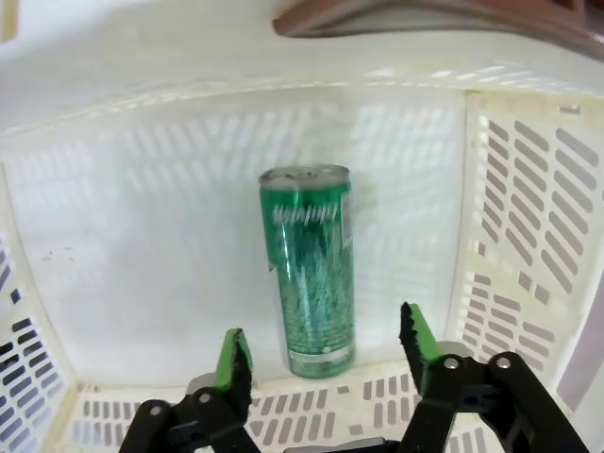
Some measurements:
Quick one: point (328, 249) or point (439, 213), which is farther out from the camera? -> Point (439, 213).
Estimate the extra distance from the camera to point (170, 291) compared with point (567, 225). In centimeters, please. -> 10 cm.
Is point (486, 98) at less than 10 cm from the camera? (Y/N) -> N.
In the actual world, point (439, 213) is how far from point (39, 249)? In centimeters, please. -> 32 cm.
